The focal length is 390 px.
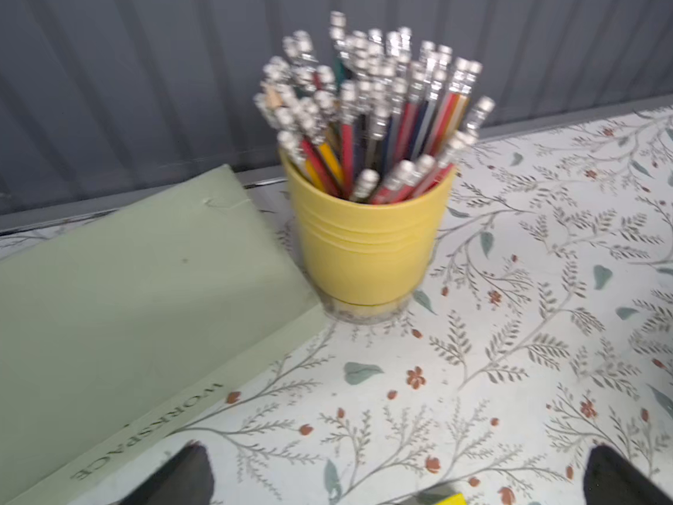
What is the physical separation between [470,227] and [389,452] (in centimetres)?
22.3

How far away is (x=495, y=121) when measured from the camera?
519mm

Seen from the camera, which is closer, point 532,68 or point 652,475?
point 652,475

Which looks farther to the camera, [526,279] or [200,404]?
[526,279]

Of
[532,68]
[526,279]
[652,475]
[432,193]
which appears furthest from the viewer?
[532,68]

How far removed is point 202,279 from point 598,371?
0.340m

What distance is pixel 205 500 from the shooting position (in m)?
0.102

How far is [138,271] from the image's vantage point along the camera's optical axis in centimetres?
34.0

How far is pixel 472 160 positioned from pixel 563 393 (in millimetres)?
264

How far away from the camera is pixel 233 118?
1.426 ft

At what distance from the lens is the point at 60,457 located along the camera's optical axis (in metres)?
0.271

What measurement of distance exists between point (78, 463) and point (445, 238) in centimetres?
32.8

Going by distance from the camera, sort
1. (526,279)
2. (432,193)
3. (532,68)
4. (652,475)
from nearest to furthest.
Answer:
1. (432,193)
2. (652,475)
3. (526,279)
4. (532,68)

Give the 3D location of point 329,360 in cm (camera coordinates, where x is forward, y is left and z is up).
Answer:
(33.5, 0.3, -8.3)

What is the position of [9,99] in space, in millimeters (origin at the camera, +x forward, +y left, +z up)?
(378, 274, 123)

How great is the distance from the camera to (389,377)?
32.4cm

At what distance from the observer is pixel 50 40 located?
0.348 meters

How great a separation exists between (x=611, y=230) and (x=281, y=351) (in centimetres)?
36.3

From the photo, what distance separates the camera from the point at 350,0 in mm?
365

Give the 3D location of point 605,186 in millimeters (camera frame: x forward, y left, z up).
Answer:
(427, -323, 74)

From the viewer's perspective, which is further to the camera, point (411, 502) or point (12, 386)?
point (12, 386)

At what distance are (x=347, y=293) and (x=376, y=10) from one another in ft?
0.866

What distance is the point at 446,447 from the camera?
29.2 cm
